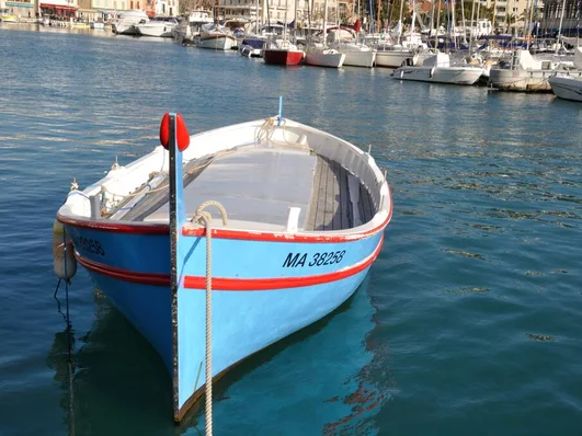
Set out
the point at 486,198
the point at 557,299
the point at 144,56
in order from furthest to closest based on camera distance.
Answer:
the point at 144,56 → the point at 486,198 → the point at 557,299

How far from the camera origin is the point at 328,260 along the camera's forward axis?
355 inches

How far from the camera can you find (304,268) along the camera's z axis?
8704mm

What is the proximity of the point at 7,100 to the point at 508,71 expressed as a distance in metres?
36.4

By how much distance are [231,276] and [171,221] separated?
1.16 m

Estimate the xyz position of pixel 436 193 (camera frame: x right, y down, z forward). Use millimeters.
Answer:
(4019, -680, 19391)

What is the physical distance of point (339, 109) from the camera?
129 ft

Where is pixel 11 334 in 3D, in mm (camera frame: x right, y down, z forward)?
(-3964, 1656, 9953)

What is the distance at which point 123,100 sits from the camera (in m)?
36.6

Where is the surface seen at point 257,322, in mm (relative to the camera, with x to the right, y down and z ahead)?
(-415, 1280, 8592)

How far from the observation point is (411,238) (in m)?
15.1

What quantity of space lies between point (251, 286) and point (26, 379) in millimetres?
3210

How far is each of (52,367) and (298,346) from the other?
332cm

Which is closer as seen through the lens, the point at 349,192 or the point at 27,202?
the point at 349,192

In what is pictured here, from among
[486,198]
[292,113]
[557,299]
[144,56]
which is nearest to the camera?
[557,299]

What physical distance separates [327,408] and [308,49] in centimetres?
7120

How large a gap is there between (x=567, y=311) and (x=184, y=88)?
123 feet

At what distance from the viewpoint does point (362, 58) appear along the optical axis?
7453 centimetres

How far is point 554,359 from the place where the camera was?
9.99 m

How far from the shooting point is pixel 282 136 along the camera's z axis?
1664cm

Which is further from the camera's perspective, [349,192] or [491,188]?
[491,188]

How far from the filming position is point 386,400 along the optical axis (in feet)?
29.0

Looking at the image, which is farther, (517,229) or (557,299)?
(517,229)
